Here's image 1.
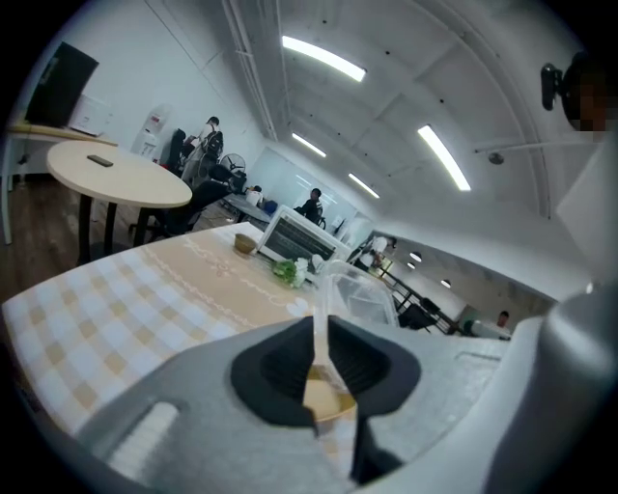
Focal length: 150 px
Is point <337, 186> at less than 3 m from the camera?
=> No
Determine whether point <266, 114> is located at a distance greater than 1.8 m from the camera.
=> Yes
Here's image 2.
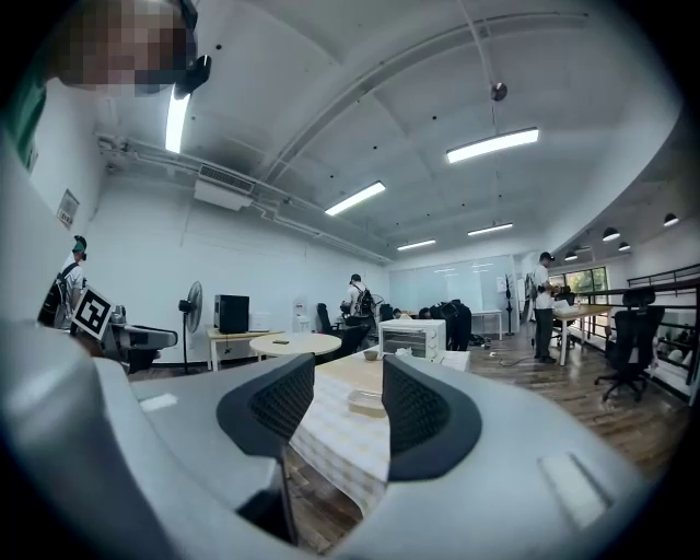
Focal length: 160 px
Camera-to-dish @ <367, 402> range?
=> 0.56 m
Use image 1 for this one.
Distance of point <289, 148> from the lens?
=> 4.59 m
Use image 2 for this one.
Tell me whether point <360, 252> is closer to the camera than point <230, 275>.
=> No
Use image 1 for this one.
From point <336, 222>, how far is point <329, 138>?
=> 2.91 m
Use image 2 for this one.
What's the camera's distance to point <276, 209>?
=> 2.90 m
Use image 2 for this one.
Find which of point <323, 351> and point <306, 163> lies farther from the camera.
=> Point <306, 163>
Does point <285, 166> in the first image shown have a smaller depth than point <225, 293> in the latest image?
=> No
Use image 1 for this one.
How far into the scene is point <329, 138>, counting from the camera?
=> 4.06 m
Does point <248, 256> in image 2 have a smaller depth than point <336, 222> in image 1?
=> Yes
